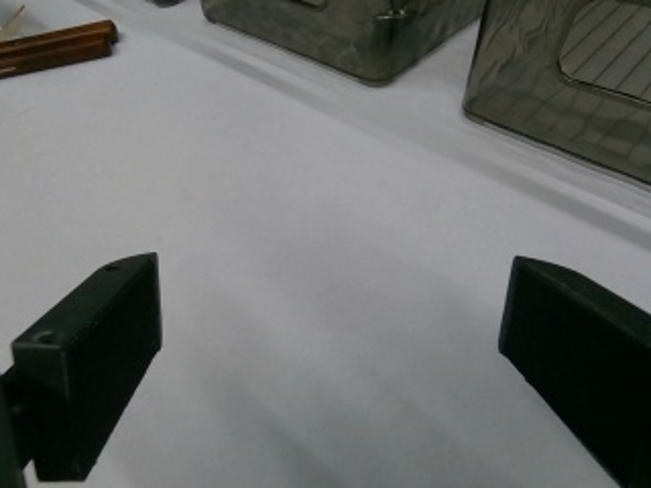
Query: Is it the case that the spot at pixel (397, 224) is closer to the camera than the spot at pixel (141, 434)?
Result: no
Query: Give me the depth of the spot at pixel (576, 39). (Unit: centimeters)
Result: 16.6
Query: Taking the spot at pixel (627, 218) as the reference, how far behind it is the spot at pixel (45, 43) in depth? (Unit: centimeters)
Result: 9.0
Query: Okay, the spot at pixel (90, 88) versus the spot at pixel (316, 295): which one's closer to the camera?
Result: spot at pixel (316, 295)
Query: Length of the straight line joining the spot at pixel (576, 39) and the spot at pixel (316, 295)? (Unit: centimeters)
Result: 13.1
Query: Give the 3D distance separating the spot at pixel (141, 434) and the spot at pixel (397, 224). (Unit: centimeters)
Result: 11.0
